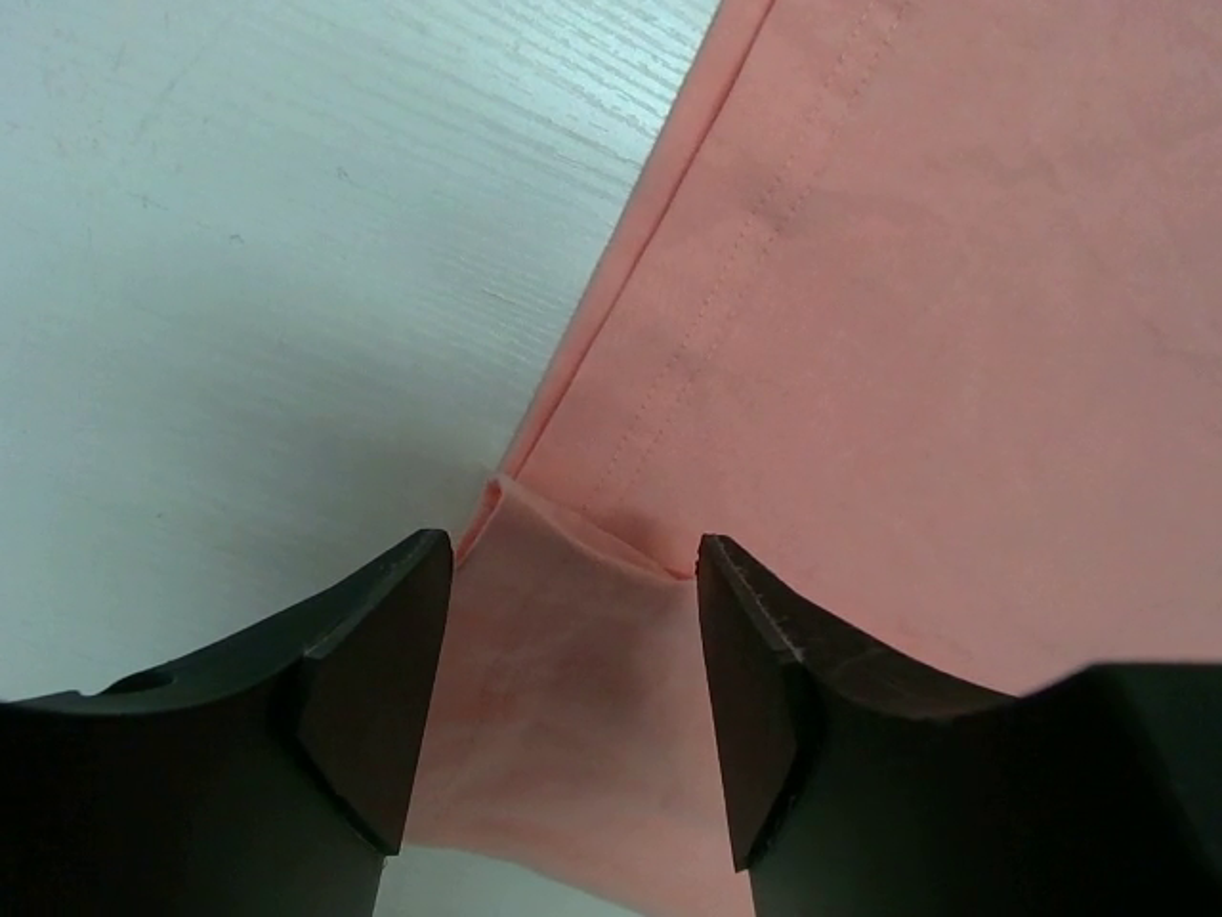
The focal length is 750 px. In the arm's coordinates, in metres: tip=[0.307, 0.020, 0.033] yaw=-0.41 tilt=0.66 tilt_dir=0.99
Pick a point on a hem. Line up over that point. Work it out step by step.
Hem: pixel (575, 562)
Going straight down, the gripper lands at: (560, 516)
Gap right in the image ≈ 0.003 m
Gap up in the image ≈ -0.012 m
Image right, in the arm's axes = (cos(yaw), sin(yaw)) = (cos(-0.41), sin(-0.41)) = (0.917, -0.399)
Image up, in the arm's axes = (-sin(yaw), cos(yaw)) = (0.399, 0.917)
Move = gap right × image right + gap up × image up = 0.003 × (0.917, -0.399) + (-0.012) × (0.399, 0.917) = (-0.002, -0.012) m
New position = tip + move = (0.307, 0.020) + (-0.002, -0.012) = (0.305, 0.008) m
Distance to move = √((-0.002)² + (-0.012)²) = 0.012 m
Lined up already (within 0.02 m)? 0.012 < 0.02, so yes
